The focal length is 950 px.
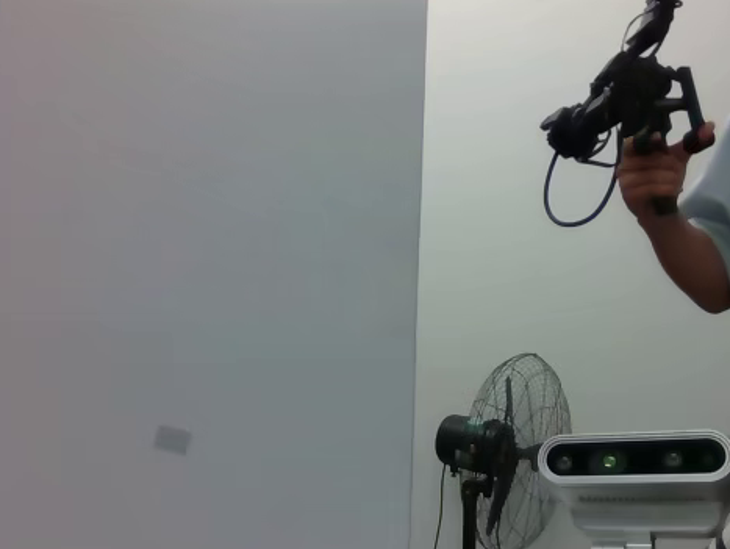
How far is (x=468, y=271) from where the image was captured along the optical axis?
8.713 feet

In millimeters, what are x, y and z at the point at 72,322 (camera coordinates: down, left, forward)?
(43, 256, 834)

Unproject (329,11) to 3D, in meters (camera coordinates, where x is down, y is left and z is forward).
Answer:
(-0.231, 0.032, 0.852)

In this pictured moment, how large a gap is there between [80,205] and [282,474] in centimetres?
29.9

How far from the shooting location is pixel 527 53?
8.947 feet

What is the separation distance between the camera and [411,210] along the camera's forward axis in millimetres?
817

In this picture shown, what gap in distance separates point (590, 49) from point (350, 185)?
2057 mm

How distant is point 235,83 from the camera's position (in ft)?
2.789

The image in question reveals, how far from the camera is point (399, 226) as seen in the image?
81.6cm

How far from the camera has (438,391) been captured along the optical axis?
103.26 inches

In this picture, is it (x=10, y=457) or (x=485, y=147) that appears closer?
(x=10, y=457)

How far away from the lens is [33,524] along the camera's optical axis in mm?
808

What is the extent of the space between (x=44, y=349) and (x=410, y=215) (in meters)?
0.341

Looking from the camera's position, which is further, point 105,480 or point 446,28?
point 446,28

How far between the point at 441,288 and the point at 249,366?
1.881 meters

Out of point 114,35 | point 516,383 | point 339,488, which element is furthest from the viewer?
point 516,383

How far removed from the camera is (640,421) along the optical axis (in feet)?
8.125
